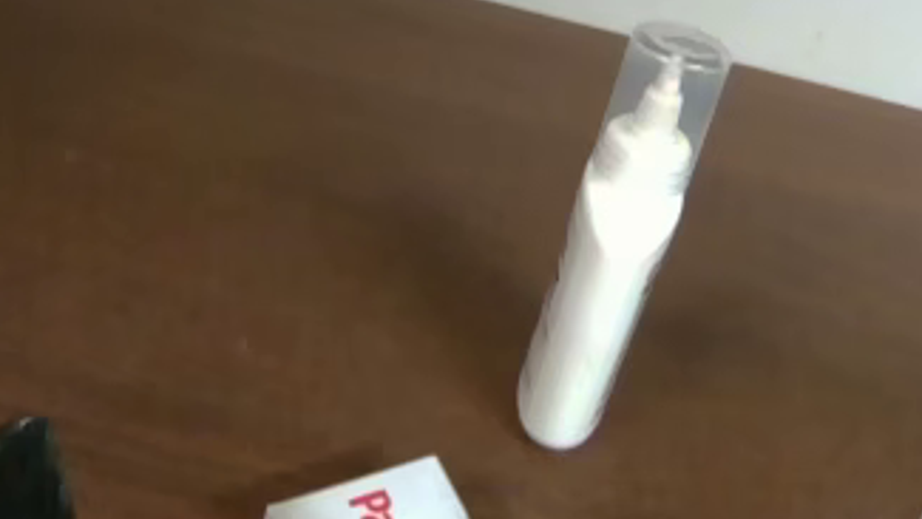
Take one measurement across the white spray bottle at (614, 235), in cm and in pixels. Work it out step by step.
Physical span ≈ 2.8 cm
Opposite edges: (571, 221), (662, 252)
Apparent span = sqrt((662 - 571)^2 + (252 - 221)^2) = 96 px
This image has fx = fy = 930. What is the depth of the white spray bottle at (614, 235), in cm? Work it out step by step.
Depth = focal length * physical span / apparent span = 930 * 2.8 / 96 = 27.1 cm
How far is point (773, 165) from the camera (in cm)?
52.0
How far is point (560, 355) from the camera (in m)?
0.291
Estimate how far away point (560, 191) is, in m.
0.449
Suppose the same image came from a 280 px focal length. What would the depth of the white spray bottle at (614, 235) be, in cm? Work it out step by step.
Depth = focal length * physical span / apparent span = 280 * 2.8 / 96 = 8.2 cm
